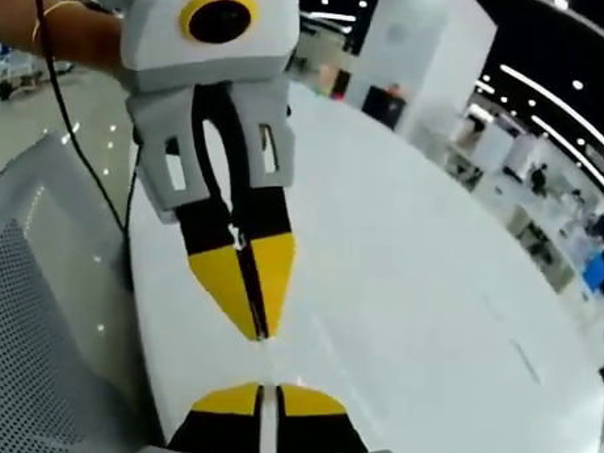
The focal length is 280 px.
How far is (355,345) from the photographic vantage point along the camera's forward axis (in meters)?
0.275

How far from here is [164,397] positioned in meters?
0.167

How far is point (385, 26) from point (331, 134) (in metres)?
2.965

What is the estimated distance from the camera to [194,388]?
7.24 inches

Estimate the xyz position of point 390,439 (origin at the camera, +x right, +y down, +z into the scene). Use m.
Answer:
(0.096, 0.205, 0.204)

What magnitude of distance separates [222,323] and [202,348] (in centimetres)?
3.2

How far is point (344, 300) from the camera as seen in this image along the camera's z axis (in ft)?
1.038

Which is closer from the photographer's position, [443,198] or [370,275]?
[370,275]

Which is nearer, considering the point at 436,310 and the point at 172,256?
the point at 172,256

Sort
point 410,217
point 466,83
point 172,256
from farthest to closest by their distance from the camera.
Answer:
point 466,83 > point 410,217 > point 172,256

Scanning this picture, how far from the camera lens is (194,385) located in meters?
0.186

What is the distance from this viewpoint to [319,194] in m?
0.464

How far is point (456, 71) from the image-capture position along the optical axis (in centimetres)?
214.6

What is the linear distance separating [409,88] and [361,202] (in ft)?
8.434

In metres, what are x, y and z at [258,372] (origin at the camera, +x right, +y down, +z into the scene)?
(-0.036, 0.127, 0.216)

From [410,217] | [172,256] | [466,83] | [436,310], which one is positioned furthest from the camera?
[466,83]

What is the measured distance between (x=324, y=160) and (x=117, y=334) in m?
0.499

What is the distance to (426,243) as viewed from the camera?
48.8 cm

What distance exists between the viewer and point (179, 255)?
0.903 feet

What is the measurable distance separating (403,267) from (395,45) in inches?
121.11

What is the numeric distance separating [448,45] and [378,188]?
2519 millimetres

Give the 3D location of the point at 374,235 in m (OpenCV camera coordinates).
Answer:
(0.118, 0.014, 0.438)

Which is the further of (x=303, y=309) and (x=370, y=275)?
(x=370, y=275)
